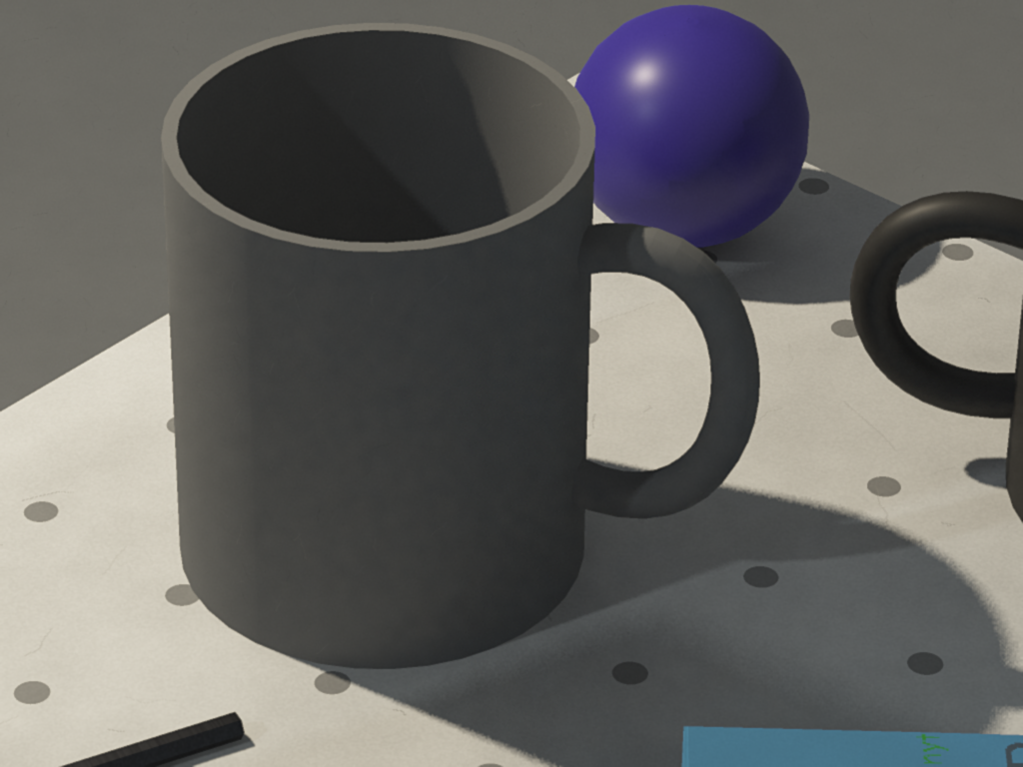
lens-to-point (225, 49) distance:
2842 millimeters
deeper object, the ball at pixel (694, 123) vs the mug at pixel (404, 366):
the ball
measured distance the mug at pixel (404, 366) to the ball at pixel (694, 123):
158 millimeters
